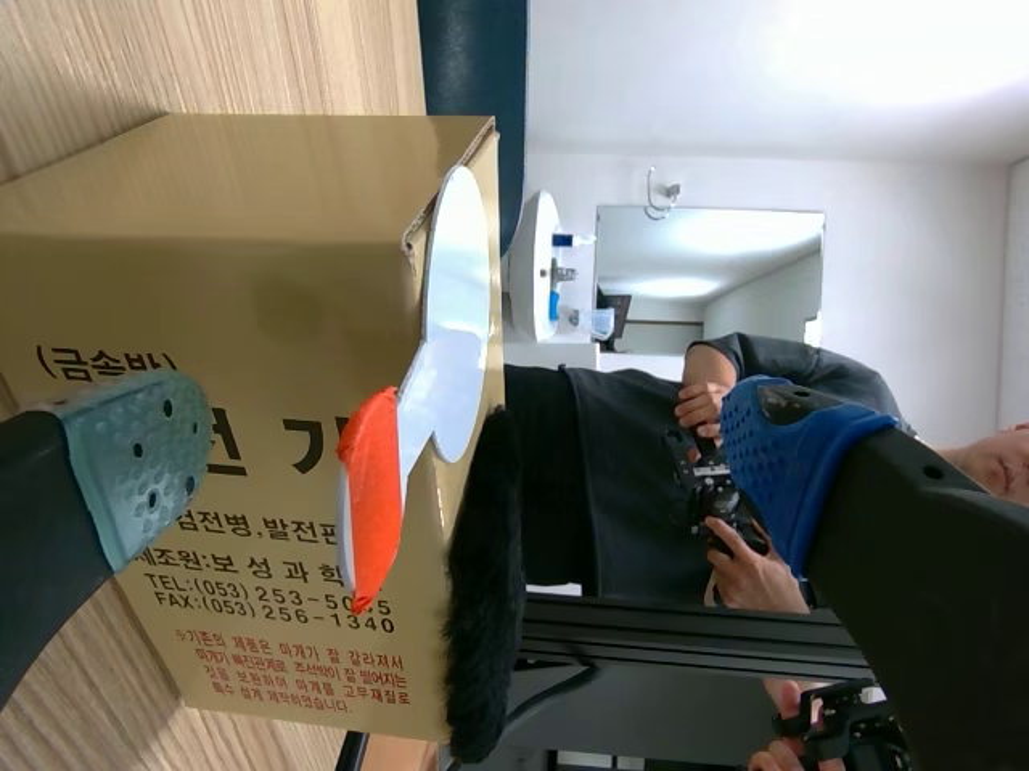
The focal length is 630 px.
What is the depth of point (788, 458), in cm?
9.3
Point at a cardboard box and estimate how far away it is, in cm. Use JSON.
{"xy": [241, 252], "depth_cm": 11.4}
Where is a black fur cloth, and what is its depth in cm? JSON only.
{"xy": [487, 582], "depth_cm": 16.3}
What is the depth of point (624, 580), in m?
0.945
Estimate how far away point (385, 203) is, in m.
0.127
